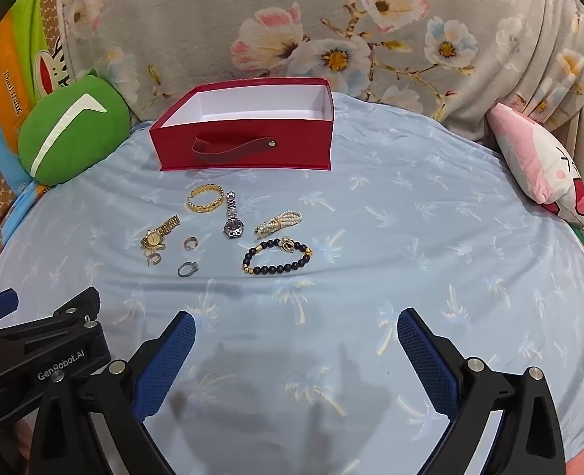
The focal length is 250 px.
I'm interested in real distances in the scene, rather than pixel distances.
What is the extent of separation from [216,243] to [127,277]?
120mm

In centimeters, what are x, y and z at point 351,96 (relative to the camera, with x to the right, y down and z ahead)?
(16.0, -39.1, 59.8)

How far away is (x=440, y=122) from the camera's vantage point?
0.569 metres

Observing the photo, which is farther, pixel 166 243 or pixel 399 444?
pixel 166 243

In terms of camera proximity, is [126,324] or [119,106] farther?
[119,106]

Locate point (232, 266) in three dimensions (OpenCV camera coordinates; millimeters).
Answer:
(-65, 31, 267)

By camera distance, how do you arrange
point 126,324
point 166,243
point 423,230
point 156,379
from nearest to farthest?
point 156,379 → point 126,324 → point 166,243 → point 423,230

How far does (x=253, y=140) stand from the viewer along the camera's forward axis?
1.223 ft

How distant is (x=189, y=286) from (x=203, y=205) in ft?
0.462

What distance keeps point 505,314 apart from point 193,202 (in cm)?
45.4

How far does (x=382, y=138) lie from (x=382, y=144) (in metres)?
0.022

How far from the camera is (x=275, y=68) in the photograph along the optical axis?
1.740 feet

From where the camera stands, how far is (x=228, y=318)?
222 mm

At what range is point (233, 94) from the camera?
53.4 centimetres

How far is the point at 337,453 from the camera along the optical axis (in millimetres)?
135

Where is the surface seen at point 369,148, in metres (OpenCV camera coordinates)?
(0.162, -0.189, 0.487)

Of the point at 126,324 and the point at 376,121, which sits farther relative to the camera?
the point at 376,121

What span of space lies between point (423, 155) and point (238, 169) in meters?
0.394

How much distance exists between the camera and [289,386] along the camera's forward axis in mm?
178

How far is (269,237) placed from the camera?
0.301 meters

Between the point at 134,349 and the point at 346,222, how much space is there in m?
0.290

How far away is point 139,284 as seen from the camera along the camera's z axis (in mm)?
244

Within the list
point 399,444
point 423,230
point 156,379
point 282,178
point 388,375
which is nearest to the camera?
point 156,379
